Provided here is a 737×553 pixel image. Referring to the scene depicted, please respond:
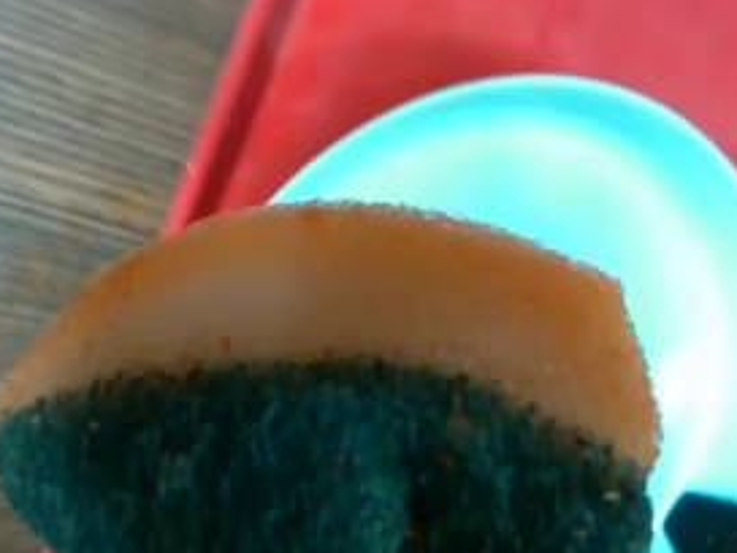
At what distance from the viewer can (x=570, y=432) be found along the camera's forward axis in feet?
0.22

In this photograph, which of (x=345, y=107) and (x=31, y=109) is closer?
(x=31, y=109)

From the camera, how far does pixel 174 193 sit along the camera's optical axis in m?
0.20

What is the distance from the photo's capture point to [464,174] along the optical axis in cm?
22.6

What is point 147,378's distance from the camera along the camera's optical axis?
0.07m

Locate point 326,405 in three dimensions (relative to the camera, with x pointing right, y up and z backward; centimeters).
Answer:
(-0.3, -0.9, -6.3)

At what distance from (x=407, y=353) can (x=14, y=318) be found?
158 millimetres

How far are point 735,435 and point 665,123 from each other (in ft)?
0.35

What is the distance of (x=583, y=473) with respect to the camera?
0.224ft

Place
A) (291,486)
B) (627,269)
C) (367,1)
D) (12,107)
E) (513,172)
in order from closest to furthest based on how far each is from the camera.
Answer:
1. (291,486)
2. (12,107)
3. (367,1)
4. (513,172)
5. (627,269)

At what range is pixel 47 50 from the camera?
0.616 ft

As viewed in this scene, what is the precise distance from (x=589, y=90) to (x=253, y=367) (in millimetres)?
178

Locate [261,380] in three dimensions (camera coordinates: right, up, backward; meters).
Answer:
(-0.008, -0.008, -0.063)

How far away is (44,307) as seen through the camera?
0.20 meters

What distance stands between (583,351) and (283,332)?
2.5 cm

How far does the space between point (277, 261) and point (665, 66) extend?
20.2 cm

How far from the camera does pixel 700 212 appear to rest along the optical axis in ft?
0.82

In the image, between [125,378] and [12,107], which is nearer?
[125,378]

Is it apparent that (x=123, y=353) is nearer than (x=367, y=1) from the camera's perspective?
Yes

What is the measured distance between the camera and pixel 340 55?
0.21 m

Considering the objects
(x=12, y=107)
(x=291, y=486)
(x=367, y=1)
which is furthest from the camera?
(x=367, y=1)

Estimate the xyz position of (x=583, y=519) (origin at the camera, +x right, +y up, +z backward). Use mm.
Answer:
(17, -19, -70)

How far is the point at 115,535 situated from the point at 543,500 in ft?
0.11
